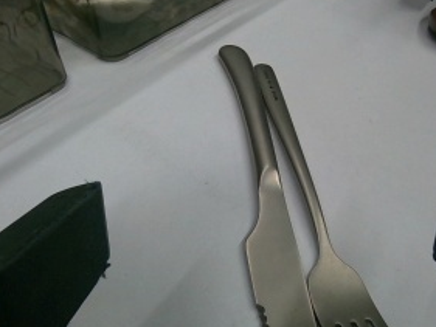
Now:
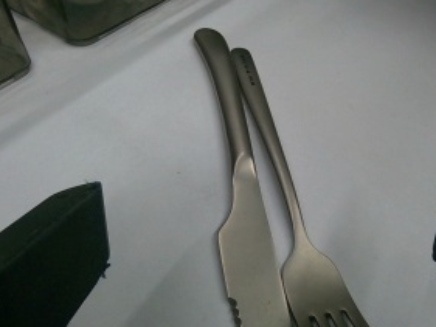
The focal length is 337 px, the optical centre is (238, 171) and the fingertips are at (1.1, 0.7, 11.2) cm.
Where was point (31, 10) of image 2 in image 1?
[68, 28]
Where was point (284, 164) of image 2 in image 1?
[308, 176]
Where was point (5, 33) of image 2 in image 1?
[45, 50]
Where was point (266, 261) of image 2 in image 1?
[292, 270]
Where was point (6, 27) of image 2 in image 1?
[47, 45]
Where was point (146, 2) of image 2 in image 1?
[173, 20]
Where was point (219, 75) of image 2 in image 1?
[243, 90]
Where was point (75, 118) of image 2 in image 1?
[108, 130]
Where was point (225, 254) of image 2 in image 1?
[253, 263]
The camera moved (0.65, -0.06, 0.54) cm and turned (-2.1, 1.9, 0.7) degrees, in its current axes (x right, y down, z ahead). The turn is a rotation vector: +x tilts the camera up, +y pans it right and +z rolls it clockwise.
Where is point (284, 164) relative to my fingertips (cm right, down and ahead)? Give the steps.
In image 1: (308, 176)
Lens distortion: small
Without the rotation = (308, 176) rotated by (2.1, -1.9, -0.7) degrees = (296, 163)
Parallax in x = 296 - 284 = 12 px
Pixels from centre = 296 - 238 = 58 px
Depth = (focal length · move right - pixels from centre · move ahead) / parallax = (337 · 0.65 - 58 · 0.54) / 12 = (219.05 - 31.32) / 12 = 187.73 / 12 = 15.6 cm
Right of the camera = (x - centre x) · depth / focal length = (284 - 238) · 15.6 / 337 = 2.1 cm
Down from the camera = (y - centre y) · depth / focal length = (164 - 171) · 15.6 / 337 = -0.3 cm
Offset = (right, down, depth) - fingertips = (2.1, -0.3, 15.6) - (1.1, 0.7, 11.2) = (1.0, -1.0, 4.4) cm
Between the fingers? no
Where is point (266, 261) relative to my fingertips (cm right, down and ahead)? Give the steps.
In image 1: (292, 270)
Lens distortion: small
Without the rotation = (292, 270) rotated by (2.1, -1.9, -0.7) degrees = (281, 256)
Parallax in x = 281 - 266 = 15 px
Pixels from centre = 281 - 238 = 43 px
Depth = (focal length · move right - pixels from centre · move ahead) / parallax = (337 · 0.65 - 43 · 0.54) / 15 = (219.05 - 23.22) / 15 = 195.83 / 15 = 13.1 cm
Right of the camera = (x - centre x) · depth / focal length = (266 - 238) · 13.1 / 337 = 1.1 cm
Down from the camera = (y - centre y) · depth / focal length = (261 - 171) · 13.1 / 337 = 3.5 cm
Offset = (right, down, depth) - fingertips = (1.1, 3.5, 13.1) - (1.1, 0.7, 11.2) = (0.0, 2.8, 1.9) cm
Between the fingers? no
